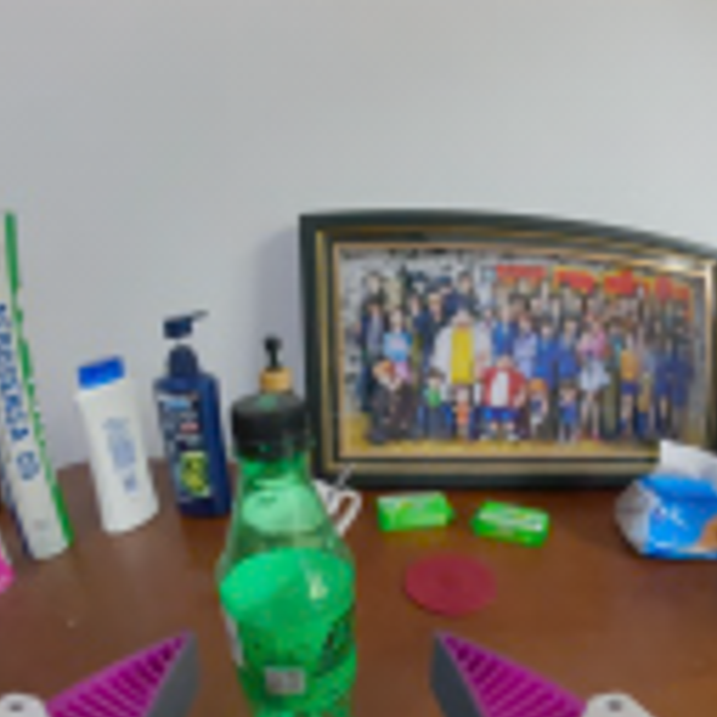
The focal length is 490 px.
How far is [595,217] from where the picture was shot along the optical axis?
641 mm

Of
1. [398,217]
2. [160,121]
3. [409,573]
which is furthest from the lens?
[160,121]

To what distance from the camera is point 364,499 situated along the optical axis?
605 mm

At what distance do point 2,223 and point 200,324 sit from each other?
1.115 feet

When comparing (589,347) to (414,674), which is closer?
(414,674)

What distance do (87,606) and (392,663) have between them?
0.300 m

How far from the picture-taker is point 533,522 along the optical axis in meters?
0.497

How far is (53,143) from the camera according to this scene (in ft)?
2.063

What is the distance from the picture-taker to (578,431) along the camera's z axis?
0.607 metres

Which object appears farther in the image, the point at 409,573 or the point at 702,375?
the point at 702,375

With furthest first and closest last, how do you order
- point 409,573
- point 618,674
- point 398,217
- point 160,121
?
point 160,121, point 398,217, point 409,573, point 618,674

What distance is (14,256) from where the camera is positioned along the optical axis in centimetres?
41.6

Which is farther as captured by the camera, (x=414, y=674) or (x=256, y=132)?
(x=256, y=132)

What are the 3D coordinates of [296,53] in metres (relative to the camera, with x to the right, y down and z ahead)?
(-0.075, -0.448, 0.606)

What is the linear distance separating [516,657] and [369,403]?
14.21 inches

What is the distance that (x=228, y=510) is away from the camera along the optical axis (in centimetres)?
56.9

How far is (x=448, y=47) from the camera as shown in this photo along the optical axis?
1.960 ft

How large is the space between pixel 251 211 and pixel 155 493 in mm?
413

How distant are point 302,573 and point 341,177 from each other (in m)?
0.565

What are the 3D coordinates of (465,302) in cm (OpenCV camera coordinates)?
(13.5, -7.4, 61.3)

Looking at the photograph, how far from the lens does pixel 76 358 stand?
704 mm

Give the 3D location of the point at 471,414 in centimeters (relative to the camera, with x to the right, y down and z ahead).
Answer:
(14.4, 6.8, 61.5)

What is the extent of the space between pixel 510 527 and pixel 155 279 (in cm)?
58.0
